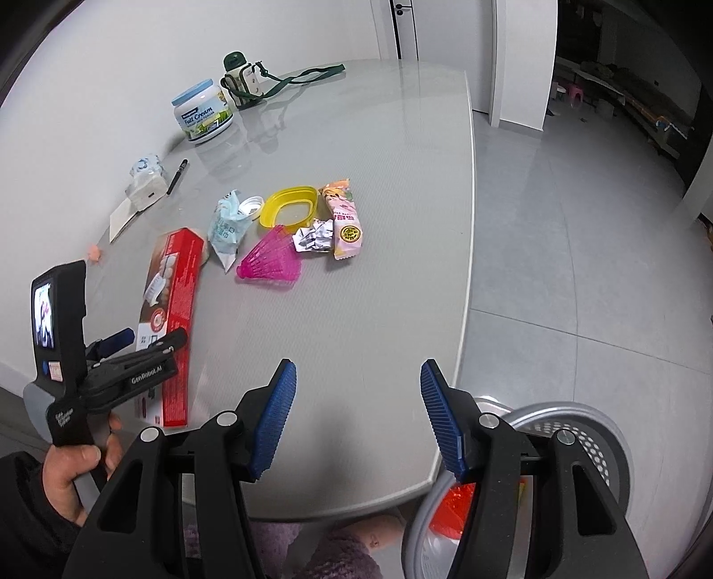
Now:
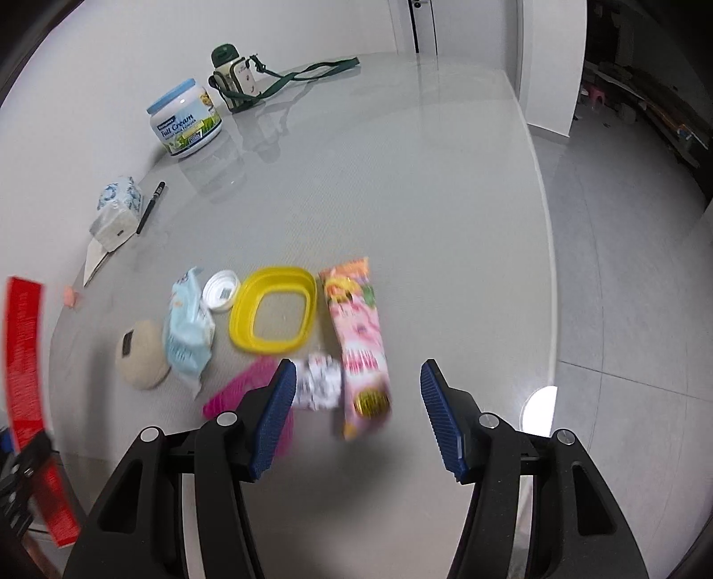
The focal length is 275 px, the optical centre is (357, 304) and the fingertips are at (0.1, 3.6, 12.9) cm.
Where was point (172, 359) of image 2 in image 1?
[217, 238]
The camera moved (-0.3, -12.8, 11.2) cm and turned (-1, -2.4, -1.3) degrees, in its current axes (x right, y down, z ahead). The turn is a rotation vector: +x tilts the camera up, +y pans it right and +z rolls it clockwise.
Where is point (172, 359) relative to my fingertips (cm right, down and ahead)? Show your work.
In image 1: (217, 238)
Lens distortion: too large to triangulate
Estimated depth ≈ 17.9 cm
Right of the camera ≈ -14.8 cm
Down from the camera ≈ 4.4 cm
Offset = (right, down, depth) - fingertips = (-14.8, 4.4, 17.9) - (0.1, 3.6, 12.9) = (-14.9, 0.8, 5.0) cm
If I closed now, would that point be between the fingertips? no
